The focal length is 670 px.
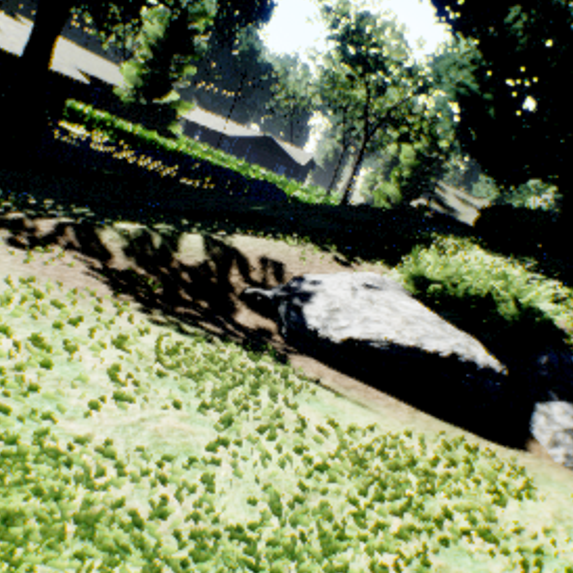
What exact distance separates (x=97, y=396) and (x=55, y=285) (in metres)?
3.10

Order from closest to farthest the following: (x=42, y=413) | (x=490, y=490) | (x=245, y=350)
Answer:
(x=42, y=413)
(x=490, y=490)
(x=245, y=350)

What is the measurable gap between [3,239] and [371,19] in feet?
177

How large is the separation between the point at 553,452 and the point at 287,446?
535 centimetres

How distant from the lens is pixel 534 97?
40.1 metres

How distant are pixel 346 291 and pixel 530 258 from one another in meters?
7.41

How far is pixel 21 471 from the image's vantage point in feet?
14.3

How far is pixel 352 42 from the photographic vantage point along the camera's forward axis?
199 feet

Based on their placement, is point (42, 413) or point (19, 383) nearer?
point (42, 413)

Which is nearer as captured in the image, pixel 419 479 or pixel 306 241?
pixel 419 479

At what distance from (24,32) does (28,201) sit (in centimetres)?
4120

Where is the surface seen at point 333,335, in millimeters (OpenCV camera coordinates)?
(713, 756, 10357)

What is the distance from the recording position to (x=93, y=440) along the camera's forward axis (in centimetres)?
522

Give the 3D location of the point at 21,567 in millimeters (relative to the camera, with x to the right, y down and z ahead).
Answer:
(-1418, 1503, 3534)

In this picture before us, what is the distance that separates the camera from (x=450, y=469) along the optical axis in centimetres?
790

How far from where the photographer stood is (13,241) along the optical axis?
9.77 meters

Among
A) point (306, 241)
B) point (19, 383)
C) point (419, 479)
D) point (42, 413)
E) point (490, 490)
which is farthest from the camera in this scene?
point (306, 241)

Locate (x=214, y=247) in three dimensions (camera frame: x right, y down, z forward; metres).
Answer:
(-1.37, -0.73, 12.50)

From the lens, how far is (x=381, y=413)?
8.94 m

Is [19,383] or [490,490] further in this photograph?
[490,490]

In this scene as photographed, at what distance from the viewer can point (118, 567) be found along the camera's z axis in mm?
3913

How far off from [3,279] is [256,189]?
1093 inches

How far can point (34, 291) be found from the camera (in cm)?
791
